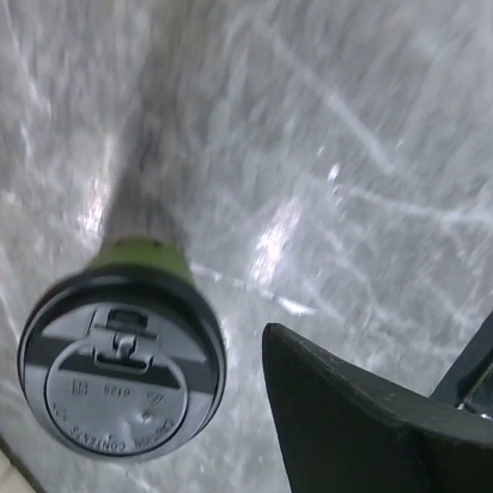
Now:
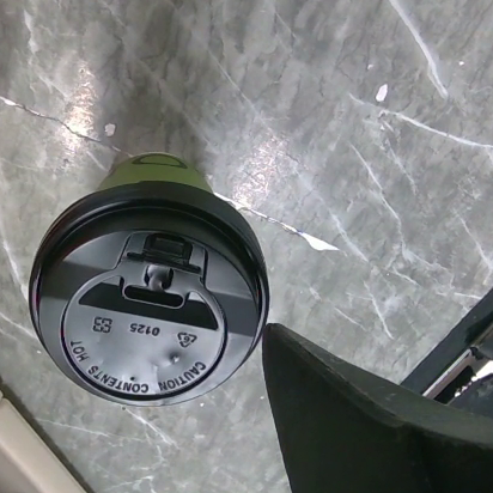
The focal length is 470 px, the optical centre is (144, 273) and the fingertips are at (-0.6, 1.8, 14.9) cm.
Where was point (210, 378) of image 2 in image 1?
[179, 434]
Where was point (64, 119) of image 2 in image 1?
[57, 209]
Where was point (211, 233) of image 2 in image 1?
[165, 306]
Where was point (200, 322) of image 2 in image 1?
[164, 383]
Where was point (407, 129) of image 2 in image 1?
[361, 202]
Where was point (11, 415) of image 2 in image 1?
[19, 483]
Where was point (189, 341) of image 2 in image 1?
[157, 401]
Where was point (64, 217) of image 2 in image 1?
[46, 294]
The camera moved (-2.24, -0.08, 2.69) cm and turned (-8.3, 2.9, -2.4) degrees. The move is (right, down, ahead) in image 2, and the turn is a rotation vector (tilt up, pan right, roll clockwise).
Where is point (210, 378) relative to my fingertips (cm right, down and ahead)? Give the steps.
Same point in image 1: (179, 434)
Lens distortion: small
With the camera's turn undone = (179, 434) rotated by (8.3, -2.9, 2.4) degrees = (149, 362)
Disparity in x = 149 − 210 = -61 px
Pixels from centre = 149 − 144 = 5 px
Depth = (focal length × move right − pixels from centre × move ahead) / disparity = (470 × (-2.24) − 5 × 2.69) / (-61) = (-1052.8 − 13.45) / (-61) = -1066.25 / (-61) = 17.5 cm
Right of the camera = (x − centre x) × depth / focal length = (210 − 144) × 17.5 / 470 = 2.5 cm
Down from the camera = (y − centre y) × depth / focal length = (378 − 273) × 17.5 / 470 = 3.9 cm
Offset = (right, down, depth) − fingertips = (2.5, 3.9, 17.5) − (-0.6, 1.8, 14.9) = (3.1, 2.1, 2.6) cm
Between the fingers? no
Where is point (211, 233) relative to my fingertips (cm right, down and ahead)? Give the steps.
Same point in image 1: (165, 306)
Lens distortion: small
With the camera's turn undone = (165, 306) rotated by (8.3, -2.9, 2.4) degrees = (141, 238)
Disparity in x = 141 − 211 = -70 px
Pixels from centre = 141 − 144 = -3 px
Depth = (focal length × move right − pixels from centre × move ahead) / disparity = (470 × (-2.24) − (-3) × 2.69) / (-70) = (-1052.8 − (-8.07)) / (-70) = -1044.73 / (-70) = 14.9 cm
Right of the camera = (x − centre x) × depth / focal length = (211 − 144) × 14.9 / 470 = 2.1 cm
Down from the camera = (y − centre y) × depth / focal length = (233 − 273) × 14.9 / 470 = -1.3 cm
Offset = (right, down, depth) − fingertips = (2.1, -1.3, 14.9) − (-0.6, 1.8, 14.9) = (2.7, -3.1, 0.0) cm
Between the fingers? no
